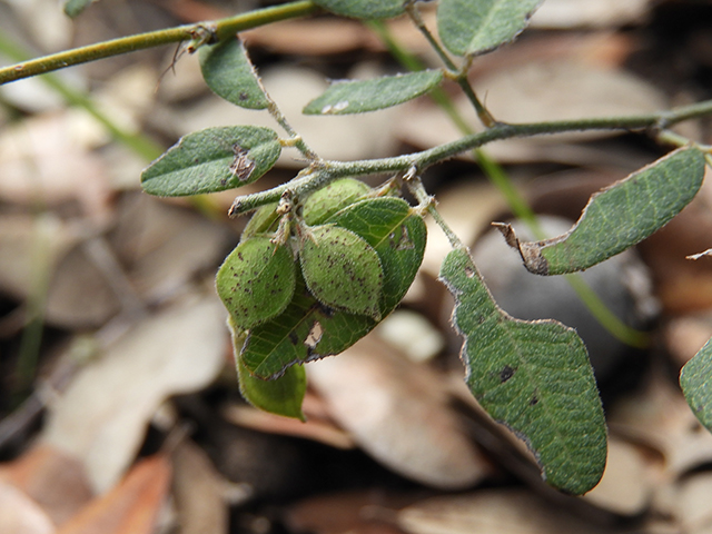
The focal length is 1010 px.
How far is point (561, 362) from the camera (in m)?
0.069
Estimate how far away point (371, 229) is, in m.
0.069
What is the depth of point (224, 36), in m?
0.081
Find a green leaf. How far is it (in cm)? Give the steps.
Position in the image: (530, 381)
Edge pixels: (445, 258), (599, 478)
Size in pixels = sqrt((599 - 445)^2 + (478 - 258)^2) = 269 px
Real size: about 1.8 cm
Depth = focal length * real size / size in pixels = 1010 * 1.8 / 269 = 6.8 cm
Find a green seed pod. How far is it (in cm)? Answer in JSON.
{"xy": [342, 270], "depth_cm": 6.6}
